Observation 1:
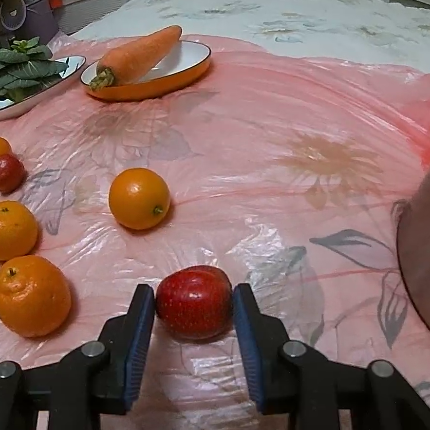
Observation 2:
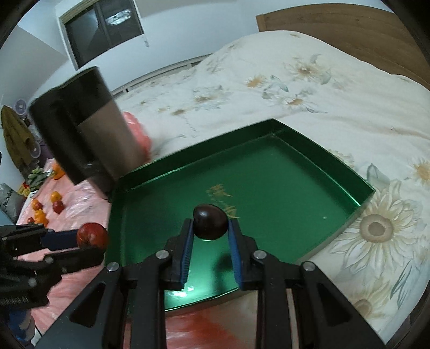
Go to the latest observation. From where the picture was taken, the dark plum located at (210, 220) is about 111 mm away.
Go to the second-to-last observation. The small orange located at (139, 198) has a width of 38 mm.
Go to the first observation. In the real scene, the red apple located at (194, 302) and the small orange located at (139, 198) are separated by 76 mm, point to point.
